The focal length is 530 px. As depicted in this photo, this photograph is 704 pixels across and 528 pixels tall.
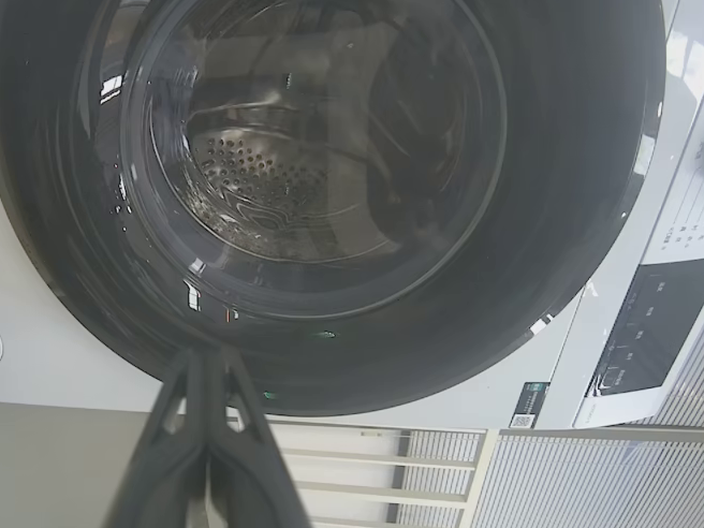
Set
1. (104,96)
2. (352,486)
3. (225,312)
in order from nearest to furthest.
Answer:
(104,96), (225,312), (352,486)

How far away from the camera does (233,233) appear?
43.0 centimetres

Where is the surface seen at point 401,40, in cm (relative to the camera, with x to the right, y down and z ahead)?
(3.2, -15.0, 36.9)

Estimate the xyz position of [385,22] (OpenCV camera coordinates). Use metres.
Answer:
(0.021, -0.160, 0.362)

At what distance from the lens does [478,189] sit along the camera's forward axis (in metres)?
0.408

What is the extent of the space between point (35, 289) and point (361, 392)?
1.001 feet

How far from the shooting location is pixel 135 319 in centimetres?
41.0

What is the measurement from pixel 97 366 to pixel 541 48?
1.469ft

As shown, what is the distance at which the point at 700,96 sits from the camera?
0.404 m

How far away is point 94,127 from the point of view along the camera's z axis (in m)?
0.347

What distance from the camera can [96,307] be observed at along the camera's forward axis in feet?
1.286

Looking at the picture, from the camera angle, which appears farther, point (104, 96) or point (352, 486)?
point (352, 486)

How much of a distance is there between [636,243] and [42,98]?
1.482ft

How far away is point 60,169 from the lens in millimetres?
340

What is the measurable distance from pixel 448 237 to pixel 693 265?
0.204 m

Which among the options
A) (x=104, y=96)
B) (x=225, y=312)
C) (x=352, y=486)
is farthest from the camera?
(x=352, y=486)

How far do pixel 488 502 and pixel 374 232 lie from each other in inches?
23.64

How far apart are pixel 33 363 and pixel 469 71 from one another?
0.463 metres

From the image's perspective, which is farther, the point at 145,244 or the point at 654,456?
the point at 654,456

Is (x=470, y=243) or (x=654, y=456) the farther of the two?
(x=654, y=456)

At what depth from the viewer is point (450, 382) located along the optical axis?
1.506ft

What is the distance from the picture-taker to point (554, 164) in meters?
0.386

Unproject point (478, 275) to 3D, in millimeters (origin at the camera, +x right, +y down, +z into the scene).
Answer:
(91, 9, 430)
